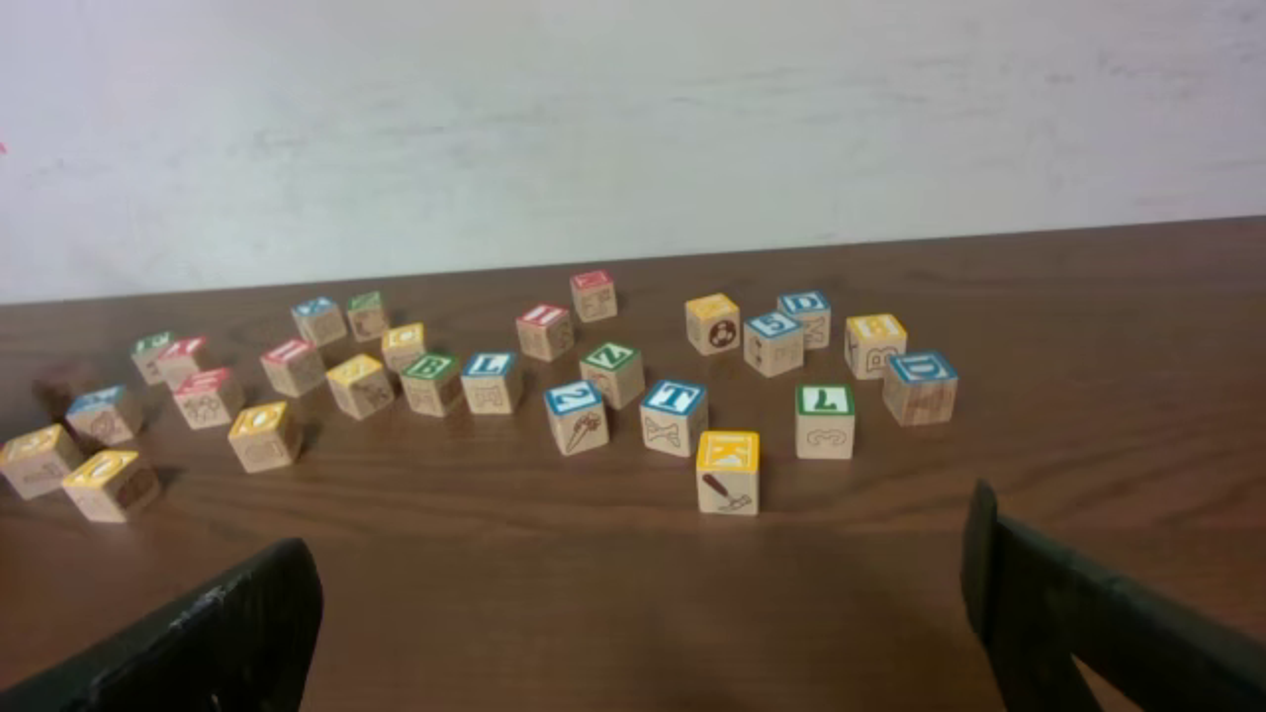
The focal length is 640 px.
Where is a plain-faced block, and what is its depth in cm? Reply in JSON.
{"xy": [42, 455], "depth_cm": 40.0}
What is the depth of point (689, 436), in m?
0.359
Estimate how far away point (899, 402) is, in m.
0.365
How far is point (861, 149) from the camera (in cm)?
54.9
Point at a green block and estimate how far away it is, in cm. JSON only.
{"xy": [819, 398], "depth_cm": 35.0}
